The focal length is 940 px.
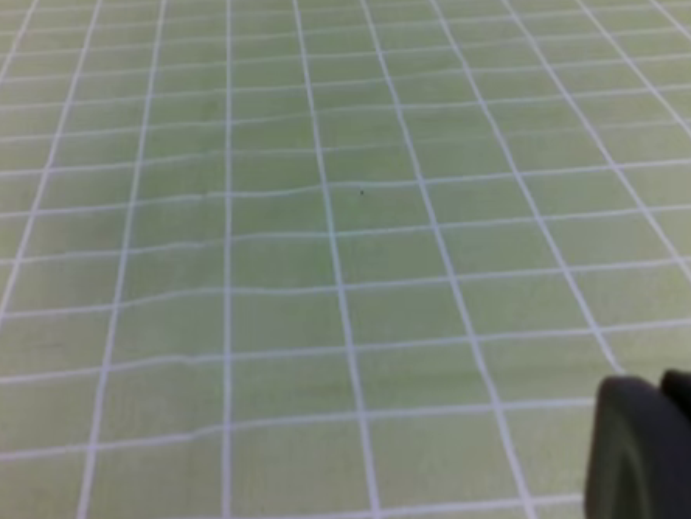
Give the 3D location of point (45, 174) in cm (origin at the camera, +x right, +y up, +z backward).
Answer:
(-15.3, 4.3, -47.6)

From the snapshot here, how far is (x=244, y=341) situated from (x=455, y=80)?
0.856ft

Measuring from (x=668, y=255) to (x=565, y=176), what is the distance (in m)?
0.075

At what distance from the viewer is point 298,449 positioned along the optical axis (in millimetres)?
319

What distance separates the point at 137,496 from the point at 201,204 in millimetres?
180

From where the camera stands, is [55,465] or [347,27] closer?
[55,465]

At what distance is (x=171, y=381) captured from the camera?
1.142 ft

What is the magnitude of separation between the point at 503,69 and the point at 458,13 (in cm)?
9.5

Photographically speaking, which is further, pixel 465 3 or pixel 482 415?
pixel 465 3

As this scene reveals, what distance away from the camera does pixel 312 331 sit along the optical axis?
371mm

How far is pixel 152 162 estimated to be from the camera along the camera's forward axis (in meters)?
0.485

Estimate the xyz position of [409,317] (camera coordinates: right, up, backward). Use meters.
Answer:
(0.025, -0.023, -0.377)

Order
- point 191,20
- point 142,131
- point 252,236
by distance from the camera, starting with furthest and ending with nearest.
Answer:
point 191,20
point 142,131
point 252,236

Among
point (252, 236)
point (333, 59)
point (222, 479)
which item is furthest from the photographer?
point (333, 59)

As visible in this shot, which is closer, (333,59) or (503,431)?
(503,431)

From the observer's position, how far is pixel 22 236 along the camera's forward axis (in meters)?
0.429

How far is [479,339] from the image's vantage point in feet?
1.200

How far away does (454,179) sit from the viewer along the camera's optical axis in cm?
46.6

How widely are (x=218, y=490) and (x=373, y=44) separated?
1.227 feet

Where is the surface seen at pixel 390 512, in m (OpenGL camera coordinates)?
(0.014, -0.079, -0.297)

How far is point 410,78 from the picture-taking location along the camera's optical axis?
56.5 cm

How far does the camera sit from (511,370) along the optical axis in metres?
0.351

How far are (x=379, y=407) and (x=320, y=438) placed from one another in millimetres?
25
